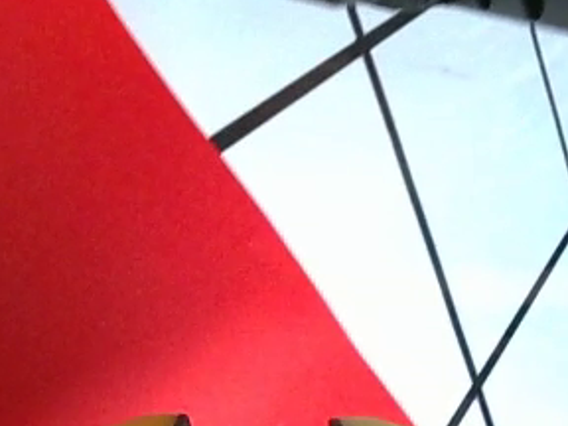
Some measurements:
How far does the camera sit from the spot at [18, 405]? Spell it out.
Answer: Eleven centimetres.
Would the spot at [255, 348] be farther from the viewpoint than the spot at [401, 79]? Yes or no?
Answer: No.
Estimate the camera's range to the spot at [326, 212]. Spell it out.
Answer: Seventeen centimetres.
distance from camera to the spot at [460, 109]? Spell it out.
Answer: Twenty-two centimetres.
